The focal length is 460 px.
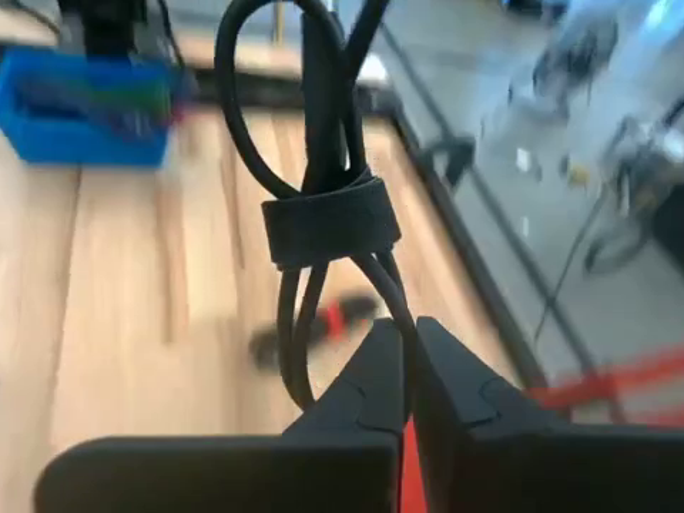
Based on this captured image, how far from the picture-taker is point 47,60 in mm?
477

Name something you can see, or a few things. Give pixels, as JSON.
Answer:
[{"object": "strapped black USB cable", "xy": [321, 214]}]

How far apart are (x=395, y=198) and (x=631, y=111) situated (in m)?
3.54

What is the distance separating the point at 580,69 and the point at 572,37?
8.15 inches

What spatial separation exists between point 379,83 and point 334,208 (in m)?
0.67

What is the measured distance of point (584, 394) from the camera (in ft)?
0.81

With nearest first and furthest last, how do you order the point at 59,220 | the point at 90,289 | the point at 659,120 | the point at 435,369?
the point at 435,369
the point at 90,289
the point at 59,220
the point at 659,120

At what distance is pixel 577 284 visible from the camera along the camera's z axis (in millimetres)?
1923

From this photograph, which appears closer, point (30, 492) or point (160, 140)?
point (30, 492)

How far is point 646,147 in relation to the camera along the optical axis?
266.1 centimetres

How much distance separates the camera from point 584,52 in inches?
105.79

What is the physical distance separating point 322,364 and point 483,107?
8.838ft

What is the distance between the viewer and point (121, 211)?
45.1 cm

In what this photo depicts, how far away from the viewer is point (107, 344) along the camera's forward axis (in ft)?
1.20

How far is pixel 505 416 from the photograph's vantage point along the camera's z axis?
6.1cm

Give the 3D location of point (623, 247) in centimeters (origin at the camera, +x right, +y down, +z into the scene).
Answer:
(137.2, -4.5, 218.6)

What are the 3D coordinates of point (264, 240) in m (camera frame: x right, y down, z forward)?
(-0.079, -0.017, 0.475)
